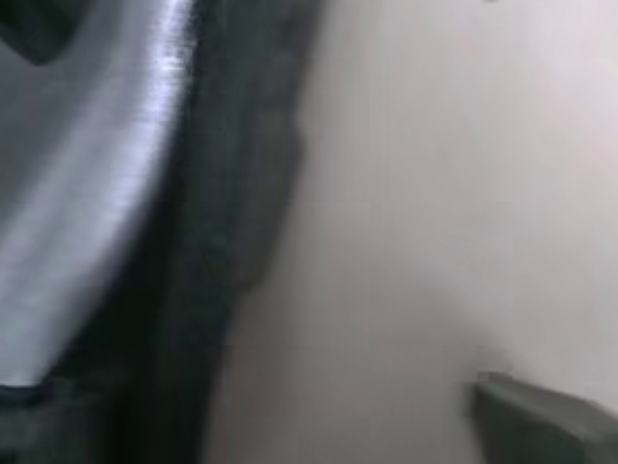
what depth is the spot at pixel [151, 68] at
~8.4 centimeters
Say the depth of the spot at pixel [578, 330].
~10.6 centimeters
The spot at pixel [397, 415] is how far from the spot at pixel [301, 314]?
~1.7 centimeters
The spot at pixel [14, 272] vs the spot at pixel [567, 63]: is the first one farther from the camera?
no
How far from the camera would you say the spot at pixel [397, 415] is?
~10.8 centimeters
Range to the spot at pixel [198, 362]?
~9.5 centimeters
What distance separates the spot at pixel [578, 330] from the spot at pixel [198, 362]?
~4.5 centimeters
